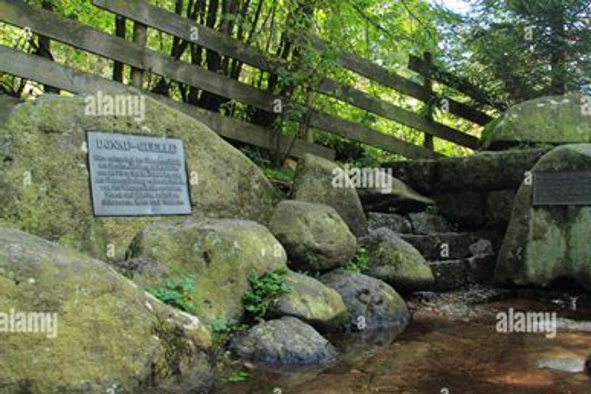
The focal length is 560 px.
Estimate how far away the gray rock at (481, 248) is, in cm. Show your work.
Opposite edges: (468, 247), (493, 247)
Actual size ≈ 36.5 cm
Size in pixels = 493 - 468 = 25 px
Distance = focal length × actual size / size in pixels = 560 × 36.5 / 25 = 817.6 cm
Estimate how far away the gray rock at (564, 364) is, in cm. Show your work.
Opposite edges: (537, 364), (585, 364)
Actual size ≈ 36.0 cm
Size in pixels = 585 - 537 = 48 px
Distance = focal length × actual size / size in pixels = 560 × 36.0 / 48 = 420.0 cm
